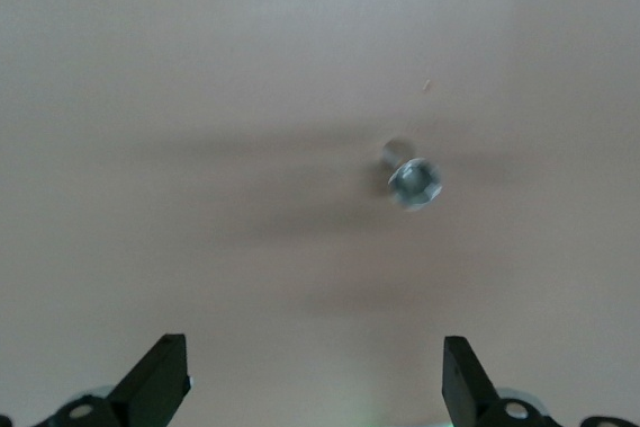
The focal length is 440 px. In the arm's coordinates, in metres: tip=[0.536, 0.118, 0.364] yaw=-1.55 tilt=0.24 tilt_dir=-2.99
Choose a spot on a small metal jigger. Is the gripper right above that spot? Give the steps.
Small metal jigger: at (414, 184)
Spot straight below the gripper: (324, 130)
Gap right in the image ≈ 0.090 m
Gap up in the image ≈ -0.037 m
Image right, in the arm's axes = (cos(yaw), sin(yaw)) = (cos(-1.55), sin(-1.55)) = (0.021, -1.000)
Image up, in the arm's axes = (-sin(yaw), cos(yaw)) = (1.000, 0.021)
Move = gap right × image right + gap up × image up = 0.090 × (0.021, -1.000) + (-0.037) × (1.000, 0.021) = (-0.035, -0.091) m
Goal = tip + move = (0.536, 0.118) + (-0.035, -0.091) = (0.501, 0.027) m
Distance to move = √((-0.035)² + (-0.091)²) = 0.097 m
Lined up (within 0.02 m)? 0.097 ≥ 0.02, so no
